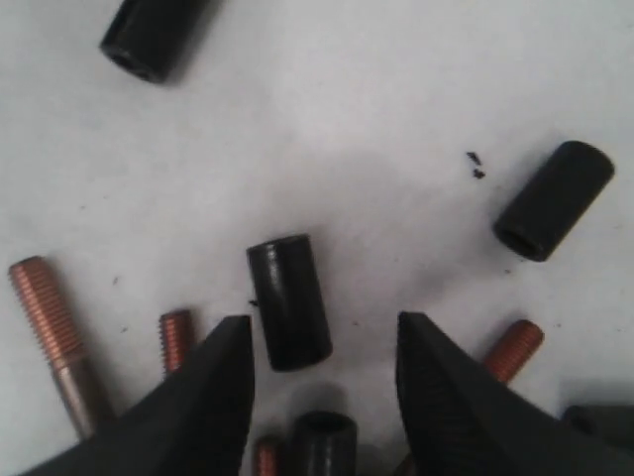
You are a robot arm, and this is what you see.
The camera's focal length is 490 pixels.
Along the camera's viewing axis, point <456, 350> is 10 cm out.
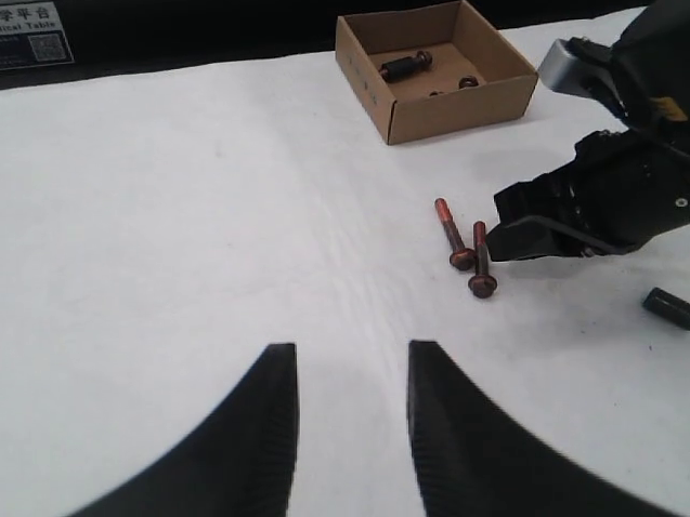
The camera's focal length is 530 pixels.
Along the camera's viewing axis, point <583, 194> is 32 cm out.
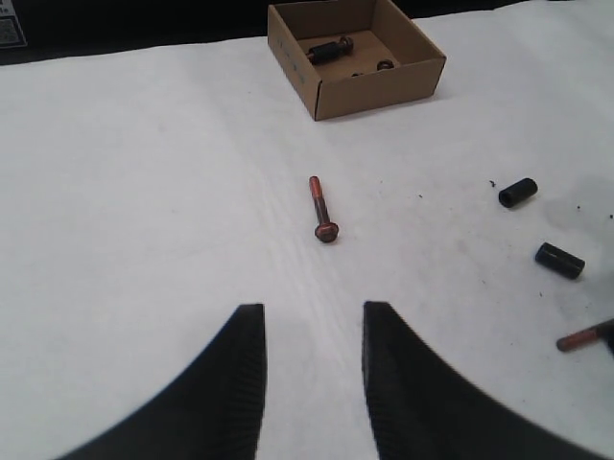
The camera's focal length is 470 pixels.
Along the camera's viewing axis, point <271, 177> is 44 cm out.
